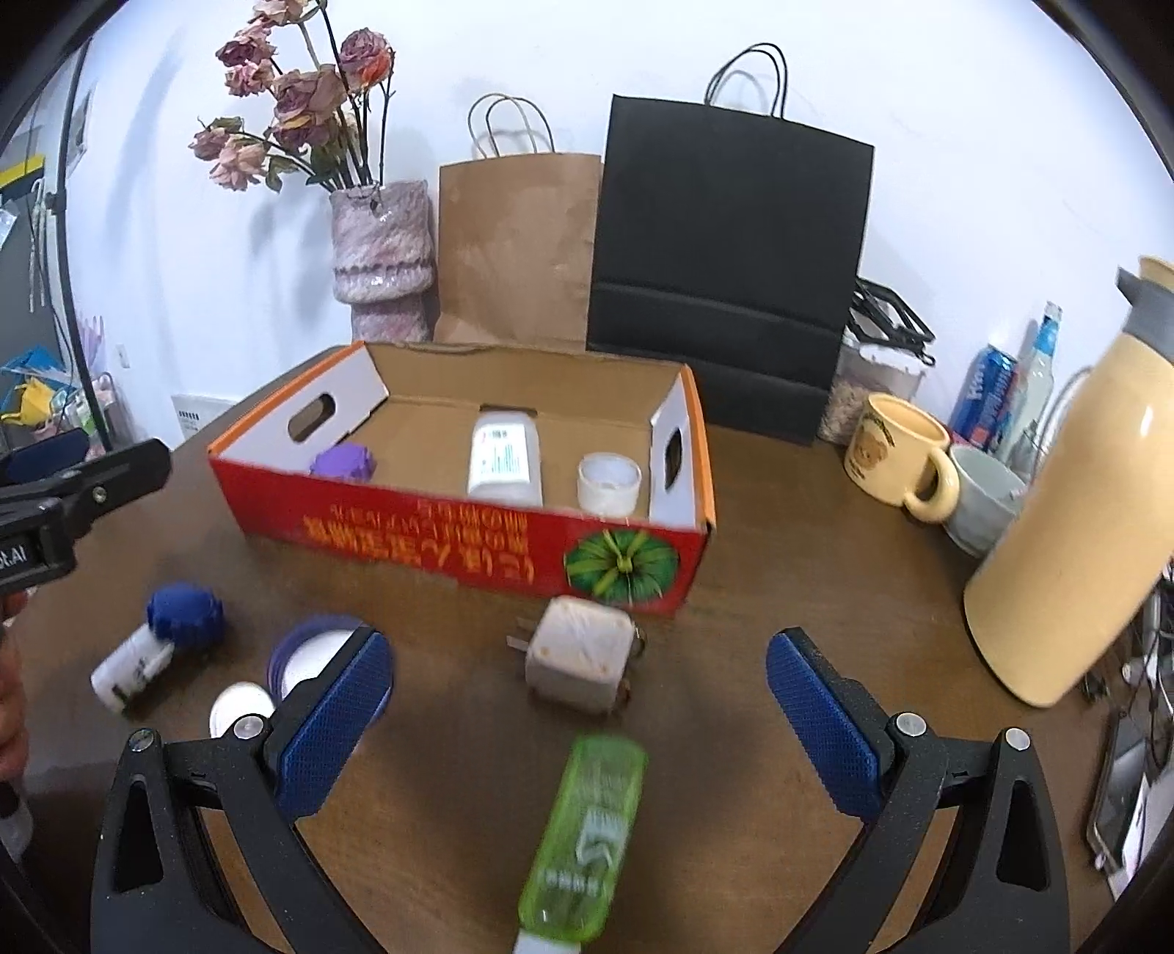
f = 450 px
Which should a helper touch first if told to work through the objects from left to right in this photo, the white tape roll or the yellow mug?
the white tape roll

To lose sight of the yellow mug as quickly as possible by panning, which way should the camera go, left or right?
left

Pulled directly away from the camera, would the white plug adapter lead the way ahead of the yellow mug?
no

With a gradient filter shading the lower part of the frame, which of the white plug adapter or the yellow mug receives heavier shading?
the white plug adapter

Does `assert z(the white plug adapter) <= z(the yellow mug)` pass, with z the distance along the camera's optical axis?
yes

